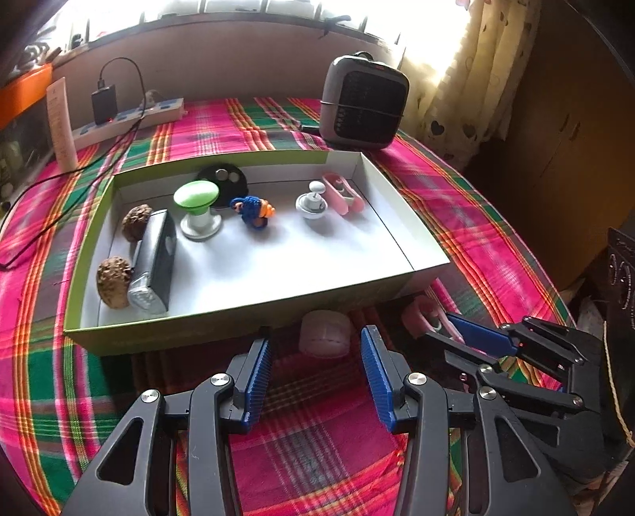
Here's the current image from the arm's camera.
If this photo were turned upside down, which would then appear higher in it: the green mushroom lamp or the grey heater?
The green mushroom lamp
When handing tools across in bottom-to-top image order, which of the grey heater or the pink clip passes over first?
The pink clip
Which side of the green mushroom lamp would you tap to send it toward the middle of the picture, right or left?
Left
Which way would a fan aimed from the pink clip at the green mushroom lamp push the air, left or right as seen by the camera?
Left
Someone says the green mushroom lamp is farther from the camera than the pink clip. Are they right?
No
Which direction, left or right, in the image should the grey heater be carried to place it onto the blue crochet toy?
Left
